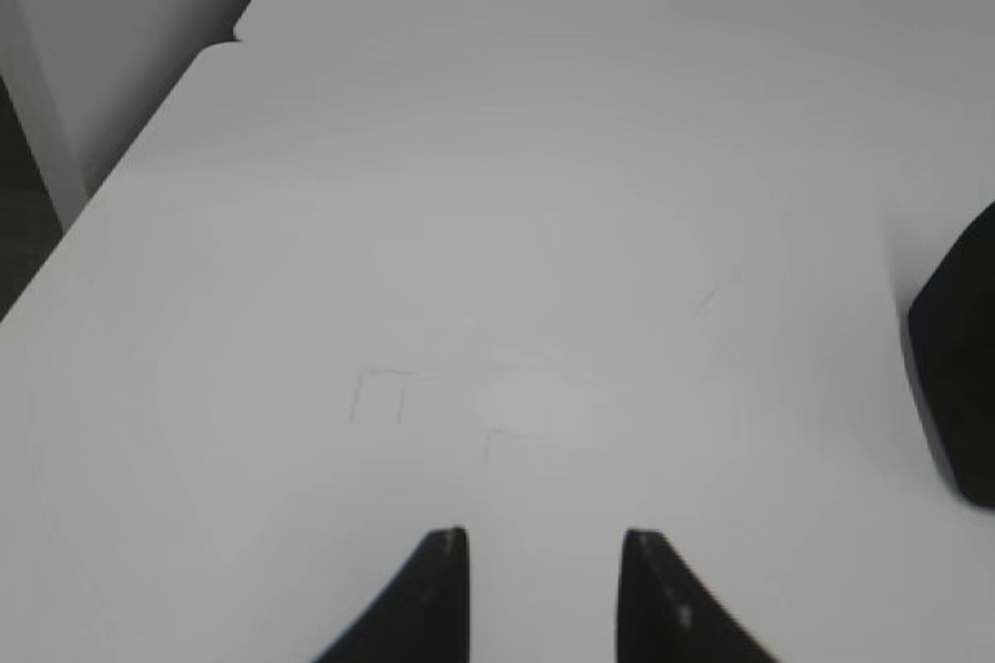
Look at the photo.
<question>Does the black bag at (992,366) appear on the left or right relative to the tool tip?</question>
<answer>right</answer>
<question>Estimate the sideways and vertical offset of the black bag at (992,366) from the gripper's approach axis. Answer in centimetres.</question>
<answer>right: 17.7 cm / down: 3.7 cm</answer>
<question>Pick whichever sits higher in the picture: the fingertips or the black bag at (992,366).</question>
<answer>the black bag at (992,366)</answer>
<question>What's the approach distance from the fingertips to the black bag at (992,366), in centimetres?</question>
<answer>20.3 cm</answer>
